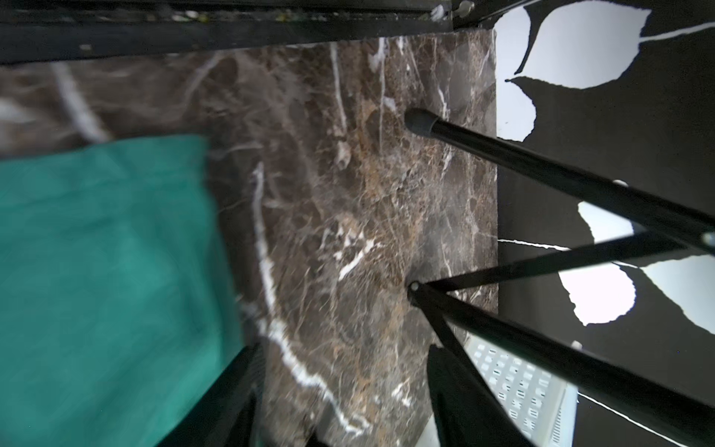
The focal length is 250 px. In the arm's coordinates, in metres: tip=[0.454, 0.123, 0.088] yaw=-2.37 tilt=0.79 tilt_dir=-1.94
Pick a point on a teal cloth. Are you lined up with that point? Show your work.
Teal cloth: pixel (120, 331)
Spot straight below the gripper: (272, 296)
Gap right in the image ≈ -0.064 m
Gap up in the image ≈ 0.010 m, ignoring height (the point only appears below the landing spot because of the viewpoint)
Image right, in the arm's axes = (cos(yaw), sin(yaw)) = (cos(-2.37), sin(-2.37)) = (-0.717, -0.697)
Image up, in the arm's axes = (-sin(yaw), cos(yaw)) = (0.697, -0.717)
Move = gap right × image right + gap up × image up = -0.064 × (-0.717, -0.697) + 0.010 × (0.697, -0.717) = (0.053, 0.037) m
Target = tip + move = (0.454, 0.123) + (0.053, 0.037) = (0.507, 0.160) m
Distance to move = √(0.053² + 0.037²) = 0.065 m
Lined up (within 0.02 m)? 0.065 ≥ 0.02, so no
